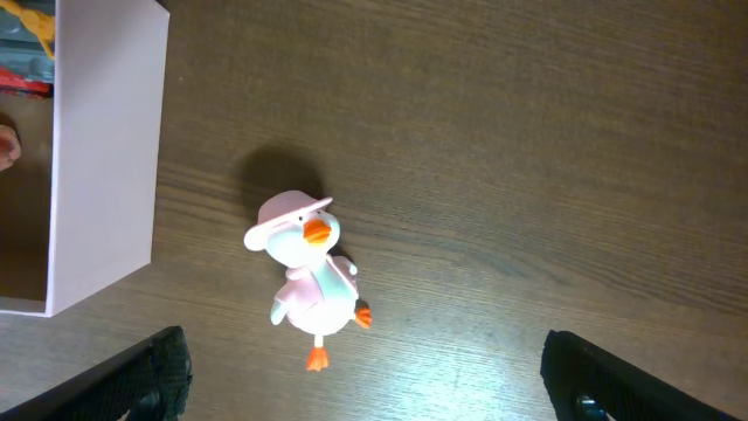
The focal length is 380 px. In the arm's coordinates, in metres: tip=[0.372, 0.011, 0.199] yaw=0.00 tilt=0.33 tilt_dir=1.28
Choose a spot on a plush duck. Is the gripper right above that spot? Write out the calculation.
Plush duck: pixel (295, 232)
Where the gripper would land: (345, 224)
Offset right in the image ≈ -0.035 m
Offset up in the image ≈ 0.002 m
Image right, in the arm's axes = (cos(yaw), sin(yaw)) = (cos(0.00), sin(0.00)) = (1.000, 0.000)
Image up, in the arm's axes = (-sin(yaw), cos(yaw)) = (0.000, 1.000)
Move = offset right * image right + offset up * image up = -0.035 * (1.000, 0.000) + 0.002 * (0.000, 1.000) = (-0.035, 0.002) m
Target = tip + move = (0.372, 0.011) + (-0.035, 0.002) = (0.337, 0.013) m
Length of the move = sqrt((-0.035)^2 + 0.002^2) = 0.035 m
Lined up (within 0.02 m)? 0.035 >= 0.02, so no
